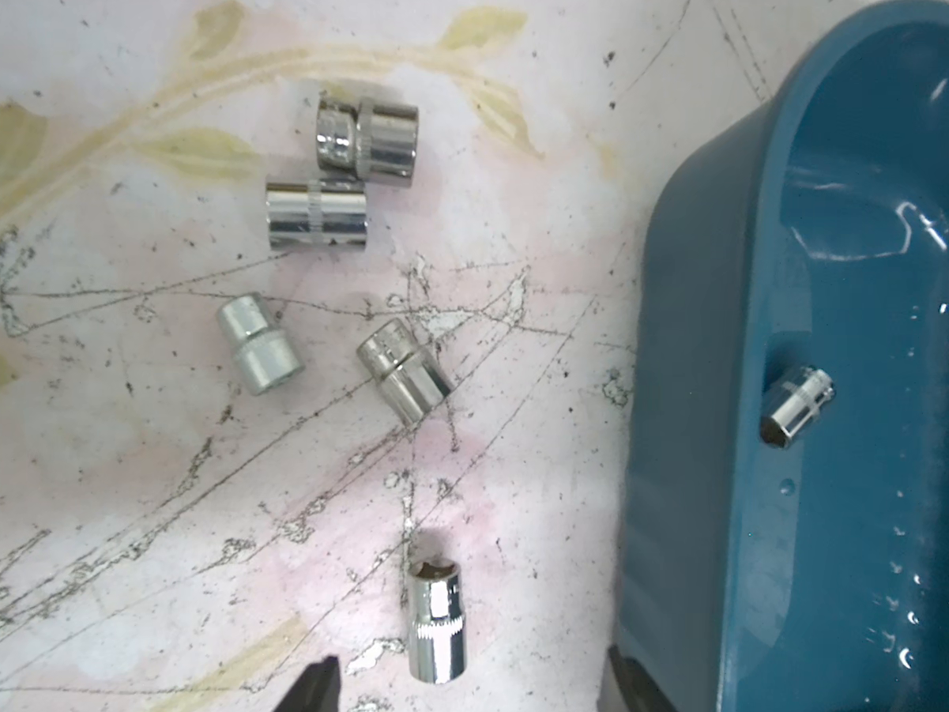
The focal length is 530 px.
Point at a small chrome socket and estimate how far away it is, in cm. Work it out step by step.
Position in the image: (269, 363)
Edges: (235, 298), (279, 383)
Size in pixels = √((279 - 235)² + (383 - 298)²) = 96 px
Actual size ≈ 2.3 cm
Depth = focal length · actual size / size in pixels = 530 · 2.3 / 96 = 12.7 cm
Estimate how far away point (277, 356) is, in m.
0.139
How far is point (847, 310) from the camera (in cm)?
20.5
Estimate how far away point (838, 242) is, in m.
0.201
